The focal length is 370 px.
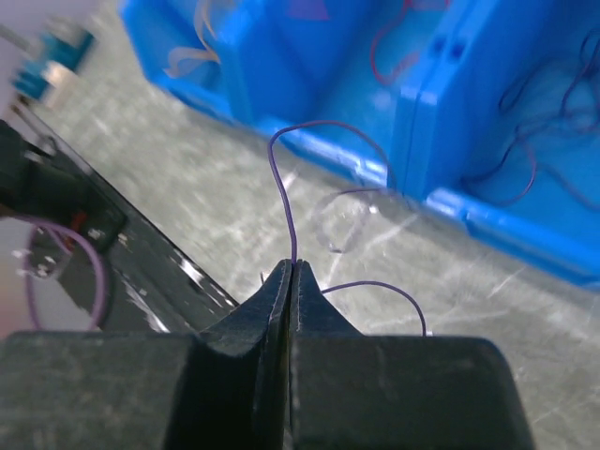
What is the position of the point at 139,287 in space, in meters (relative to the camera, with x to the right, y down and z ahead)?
(-0.175, 0.067, 0.382)

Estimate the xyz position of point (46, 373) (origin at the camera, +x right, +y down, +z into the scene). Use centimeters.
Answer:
(-2.3, 1.3, 3.2)

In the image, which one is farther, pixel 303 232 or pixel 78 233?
pixel 78 233

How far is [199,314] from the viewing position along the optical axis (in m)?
0.343

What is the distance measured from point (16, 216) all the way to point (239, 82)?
305mm

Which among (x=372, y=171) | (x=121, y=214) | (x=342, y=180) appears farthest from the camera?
(x=121, y=214)

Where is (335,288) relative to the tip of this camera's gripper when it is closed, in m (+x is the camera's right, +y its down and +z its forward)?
(0.028, 0.034, 0.147)

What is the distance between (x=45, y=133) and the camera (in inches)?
21.58

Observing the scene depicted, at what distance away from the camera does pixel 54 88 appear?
0.543 metres

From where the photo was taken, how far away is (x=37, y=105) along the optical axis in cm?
58.2

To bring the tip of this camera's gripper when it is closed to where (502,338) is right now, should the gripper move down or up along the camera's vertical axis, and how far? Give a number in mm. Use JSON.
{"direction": "down", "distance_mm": 58}

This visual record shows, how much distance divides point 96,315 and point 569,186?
44.1 centimetres

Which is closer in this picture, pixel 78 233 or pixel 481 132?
pixel 481 132

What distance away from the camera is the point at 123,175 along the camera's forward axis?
1.463ft

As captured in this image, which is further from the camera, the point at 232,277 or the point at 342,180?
the point at 232,277

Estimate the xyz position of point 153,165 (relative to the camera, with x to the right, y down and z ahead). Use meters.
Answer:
(-0.180, -0.067, 0.428)

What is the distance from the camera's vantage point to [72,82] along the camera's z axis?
1.814 feet

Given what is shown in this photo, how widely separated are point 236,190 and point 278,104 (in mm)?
98

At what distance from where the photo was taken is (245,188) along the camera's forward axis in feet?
1.185

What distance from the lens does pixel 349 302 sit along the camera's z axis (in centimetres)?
28.9

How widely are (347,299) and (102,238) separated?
296mm

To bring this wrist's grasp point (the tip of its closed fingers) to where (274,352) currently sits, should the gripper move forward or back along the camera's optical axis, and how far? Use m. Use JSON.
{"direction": "back", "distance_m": 0.109}

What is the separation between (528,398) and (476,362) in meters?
0.249

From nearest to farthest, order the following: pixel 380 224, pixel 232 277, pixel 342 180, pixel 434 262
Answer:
pixel 434 262 → pixel 380 224 → pixel 342 180 → pixel 232 277

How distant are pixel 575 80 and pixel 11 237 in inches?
25.93

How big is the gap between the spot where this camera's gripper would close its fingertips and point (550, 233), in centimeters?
14.6

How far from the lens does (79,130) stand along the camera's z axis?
513mm
